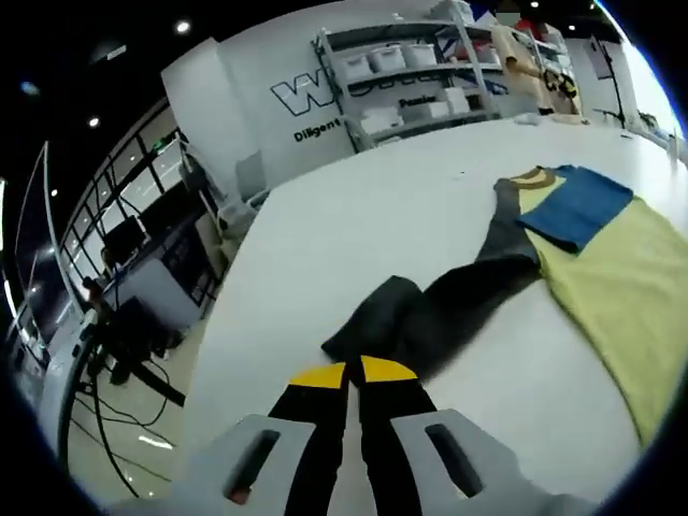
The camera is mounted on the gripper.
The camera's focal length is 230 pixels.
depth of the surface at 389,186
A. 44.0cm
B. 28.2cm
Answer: A. 44.0cm
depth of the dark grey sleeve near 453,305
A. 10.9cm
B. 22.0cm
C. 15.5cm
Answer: C. 15.5cm
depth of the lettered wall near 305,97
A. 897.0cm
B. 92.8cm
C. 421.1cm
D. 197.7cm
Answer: D. 197.7cm
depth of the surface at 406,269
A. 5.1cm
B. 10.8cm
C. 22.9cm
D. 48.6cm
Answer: C. 22.9cm
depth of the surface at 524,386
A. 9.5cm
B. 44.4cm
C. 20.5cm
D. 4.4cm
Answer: A. 9.5cm
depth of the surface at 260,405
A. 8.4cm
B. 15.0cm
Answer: B. 15.0cm
